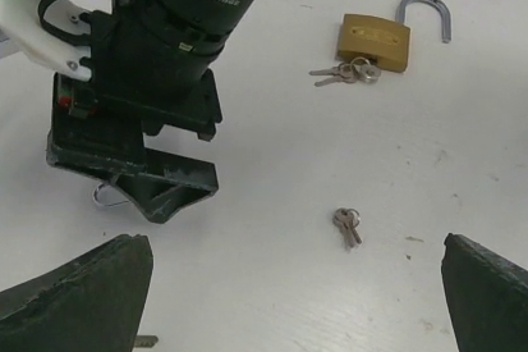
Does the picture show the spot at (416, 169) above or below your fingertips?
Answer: above
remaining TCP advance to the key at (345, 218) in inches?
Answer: 6.1
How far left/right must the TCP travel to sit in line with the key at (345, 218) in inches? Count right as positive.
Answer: 1.6
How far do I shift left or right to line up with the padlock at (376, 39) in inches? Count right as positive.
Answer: 2.9
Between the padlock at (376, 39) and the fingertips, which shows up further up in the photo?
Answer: the padlock at (376, 39)
